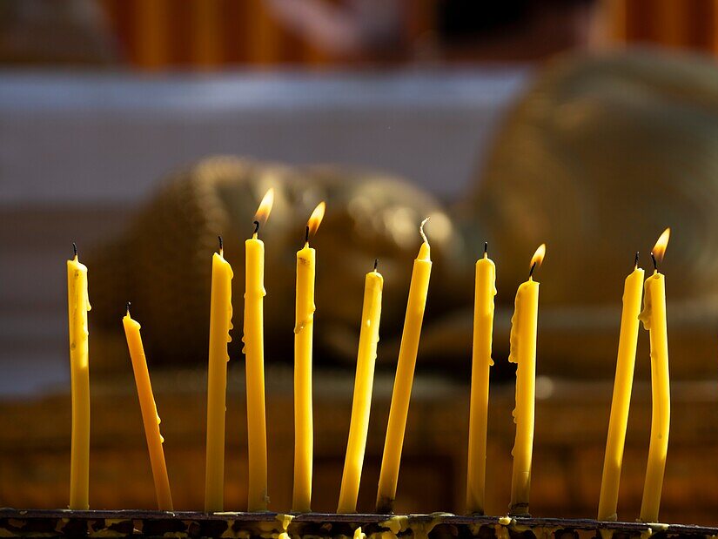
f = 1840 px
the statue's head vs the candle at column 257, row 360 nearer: The candle
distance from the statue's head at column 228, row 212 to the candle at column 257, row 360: 1.18 m
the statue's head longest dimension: 0.42 m
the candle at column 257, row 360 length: 0.17 m
